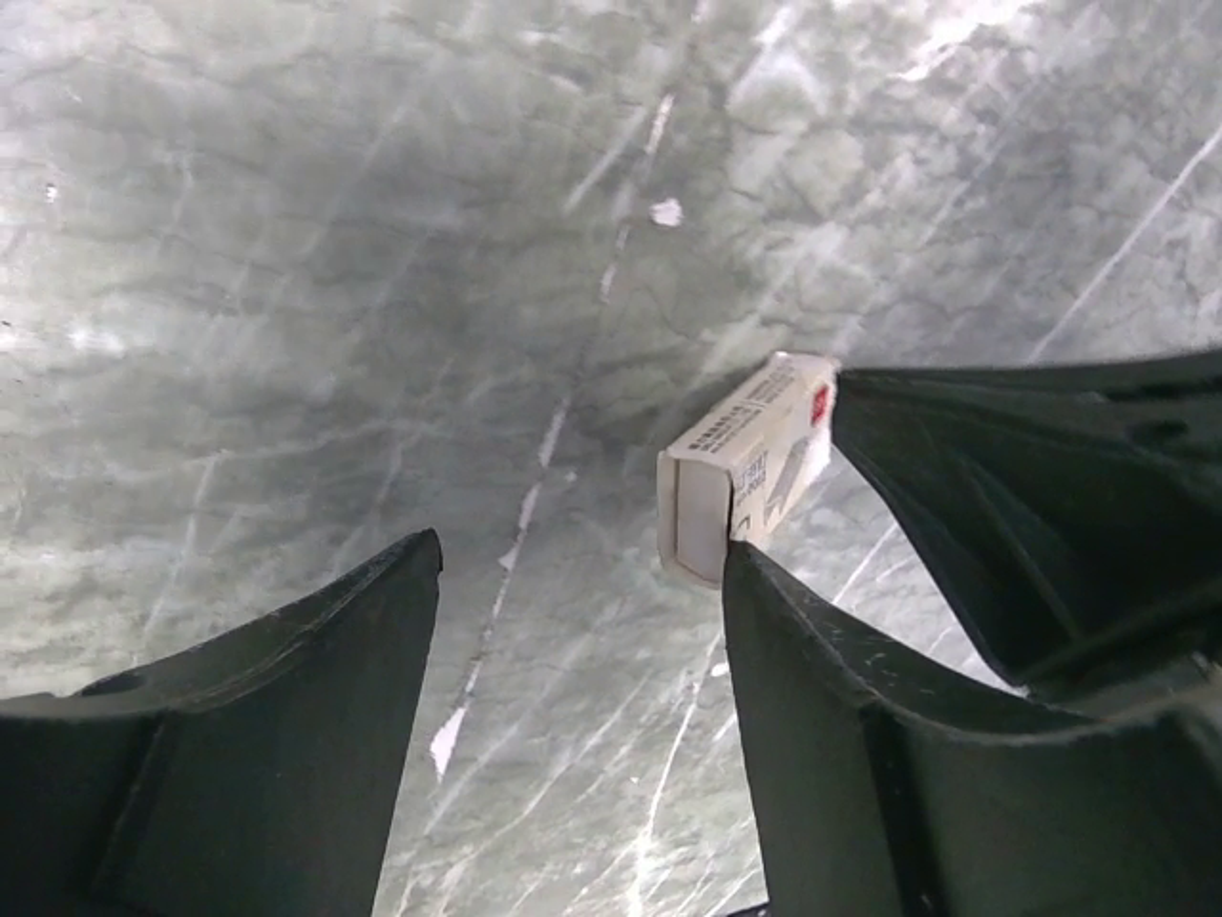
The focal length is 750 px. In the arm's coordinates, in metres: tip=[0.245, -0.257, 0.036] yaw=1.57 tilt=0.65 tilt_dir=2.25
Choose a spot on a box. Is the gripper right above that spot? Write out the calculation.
Box: pixel (736, 472)
Going straight down, the gripper lands at: (524, 494)
Error right in the image ≈ 0.029 m
Error up in the image ≈ 0.015 m
Image right, in the arm's axes = (cos(yaw), sin(yaw)) = (cos(1.57), sin(1.57)) = (0.001, 1.000)
Image up, in the arm's axes = (-sin(yaw), cos(yaw)) = (-1.000, 0.001)
Move = error right × image right + error up × image up = 0.029 × (0.001, 1.000) + 0.015 × (-1.000, 0.001) = (-0.015, 0.029) m
Target = tip + move = (0.245, -0.257) + (-0.015, 0.029) = (0.230, -0.228) m
Distance to move = √((-0.015)² + 0.029²) = 0.033 m
Lined up (within 0.02 m)? 0.033 ≥ 0.02, so no
